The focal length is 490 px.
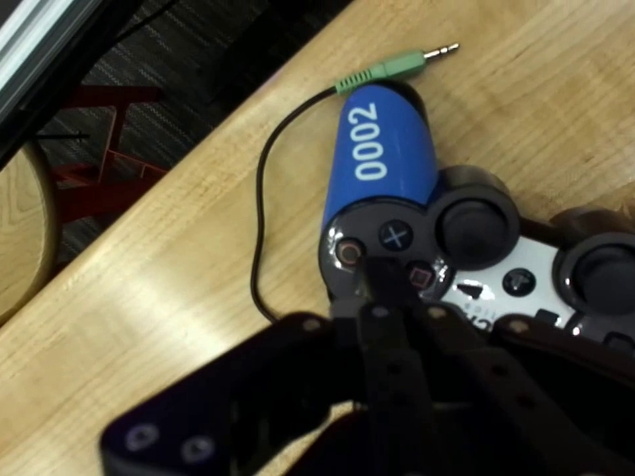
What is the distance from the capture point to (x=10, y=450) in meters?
0.270

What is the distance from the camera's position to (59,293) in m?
0.245

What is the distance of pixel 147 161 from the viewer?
1.170m

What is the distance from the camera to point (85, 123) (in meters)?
1.175

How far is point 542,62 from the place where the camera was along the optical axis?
193 mm

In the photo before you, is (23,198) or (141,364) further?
(23,198)

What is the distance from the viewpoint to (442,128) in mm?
204

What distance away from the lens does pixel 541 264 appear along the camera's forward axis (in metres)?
0.160

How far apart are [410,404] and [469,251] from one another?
0.263 ft

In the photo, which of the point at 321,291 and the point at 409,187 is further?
the point at 321,291

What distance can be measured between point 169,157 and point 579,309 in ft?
3.799

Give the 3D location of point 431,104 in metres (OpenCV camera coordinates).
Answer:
(0.047, -0.055, 0.202)

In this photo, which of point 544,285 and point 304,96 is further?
point 304,96

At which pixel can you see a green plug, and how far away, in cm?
(380, 72), 19.3 cm

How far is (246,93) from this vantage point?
1145 millimetres

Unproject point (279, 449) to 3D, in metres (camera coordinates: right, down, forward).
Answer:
(-0.009, 0.048, 0.110)

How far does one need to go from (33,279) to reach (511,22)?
60.4cm

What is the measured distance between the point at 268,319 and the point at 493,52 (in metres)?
0.152

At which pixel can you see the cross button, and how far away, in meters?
(396,235), 0.160 meters
